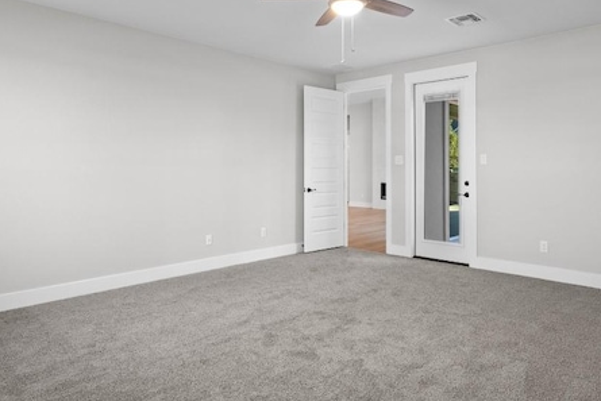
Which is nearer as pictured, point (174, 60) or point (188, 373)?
point (188, 373)

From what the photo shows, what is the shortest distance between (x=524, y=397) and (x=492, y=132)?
3538 mm

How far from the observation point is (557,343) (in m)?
3.02

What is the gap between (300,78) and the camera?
20.6 ft

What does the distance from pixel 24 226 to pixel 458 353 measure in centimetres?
373

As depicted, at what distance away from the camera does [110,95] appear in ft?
14.4

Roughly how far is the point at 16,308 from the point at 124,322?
113 cm

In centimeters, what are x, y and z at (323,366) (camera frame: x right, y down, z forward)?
(14, 102, 272)

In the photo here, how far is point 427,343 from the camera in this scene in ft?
10.00

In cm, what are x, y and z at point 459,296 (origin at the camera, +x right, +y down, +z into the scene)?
(153, 91, 415)

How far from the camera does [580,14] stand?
3.96 meters

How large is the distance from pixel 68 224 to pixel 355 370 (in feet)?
10.1

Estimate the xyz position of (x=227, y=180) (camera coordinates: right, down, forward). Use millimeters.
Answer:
(-921, -267, 5471)

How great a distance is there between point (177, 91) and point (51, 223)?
191cm

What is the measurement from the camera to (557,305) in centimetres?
385

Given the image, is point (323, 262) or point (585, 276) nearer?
point (585, 276)

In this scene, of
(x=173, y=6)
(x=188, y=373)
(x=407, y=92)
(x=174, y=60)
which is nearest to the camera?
(x=188, y=373)

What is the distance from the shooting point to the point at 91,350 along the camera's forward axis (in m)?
3.00

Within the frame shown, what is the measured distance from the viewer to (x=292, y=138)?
622cm

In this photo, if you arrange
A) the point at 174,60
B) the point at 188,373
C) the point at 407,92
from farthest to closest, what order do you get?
the point at 407,92, the point at 174,60, the point at 188,373

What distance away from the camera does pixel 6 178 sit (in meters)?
3.79

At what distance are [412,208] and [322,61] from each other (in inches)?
94.2

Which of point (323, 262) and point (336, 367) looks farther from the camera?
point (323, 262)
